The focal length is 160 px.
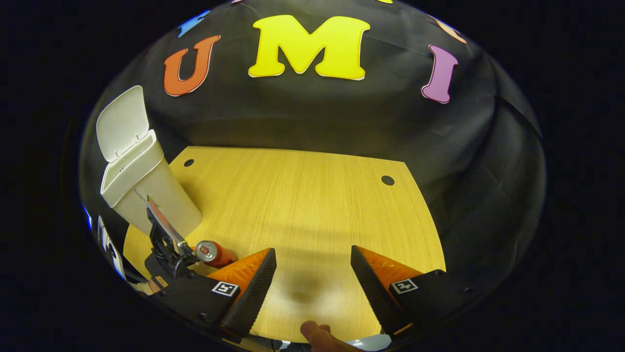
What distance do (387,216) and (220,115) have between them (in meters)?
0.692

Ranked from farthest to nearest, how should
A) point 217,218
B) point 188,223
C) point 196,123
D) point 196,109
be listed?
point 196,123 → point 196,109 → point 217,218 → point 188,223

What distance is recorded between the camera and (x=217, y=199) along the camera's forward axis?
414 millimetres

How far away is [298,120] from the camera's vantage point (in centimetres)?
49.5

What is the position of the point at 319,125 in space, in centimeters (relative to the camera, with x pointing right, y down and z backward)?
(2.1, -21.7, -51.2)

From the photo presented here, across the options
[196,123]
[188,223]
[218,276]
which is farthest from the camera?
[196,123]

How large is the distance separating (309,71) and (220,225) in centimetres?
55.3

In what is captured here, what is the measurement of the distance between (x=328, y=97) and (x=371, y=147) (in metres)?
0.287

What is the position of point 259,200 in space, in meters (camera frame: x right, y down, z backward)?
(-0.156, 0.064, -0.433)

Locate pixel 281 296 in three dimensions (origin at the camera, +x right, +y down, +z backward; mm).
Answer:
(-68, 281, -244)

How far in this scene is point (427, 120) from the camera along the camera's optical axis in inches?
17.04

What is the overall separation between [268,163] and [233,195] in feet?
0.630

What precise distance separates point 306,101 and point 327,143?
0.198m

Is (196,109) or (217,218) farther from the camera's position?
(196,109)

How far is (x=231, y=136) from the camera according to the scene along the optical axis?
549 millimetres

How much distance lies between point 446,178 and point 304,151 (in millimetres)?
785

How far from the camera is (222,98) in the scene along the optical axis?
1.330 feet

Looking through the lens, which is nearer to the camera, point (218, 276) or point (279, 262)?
point (218, 276)

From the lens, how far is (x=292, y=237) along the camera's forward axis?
35.9 centimetres

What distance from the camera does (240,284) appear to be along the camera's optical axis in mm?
75

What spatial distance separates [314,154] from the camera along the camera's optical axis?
61.5 cm

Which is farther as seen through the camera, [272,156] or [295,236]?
[272,156]

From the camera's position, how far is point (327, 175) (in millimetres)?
536
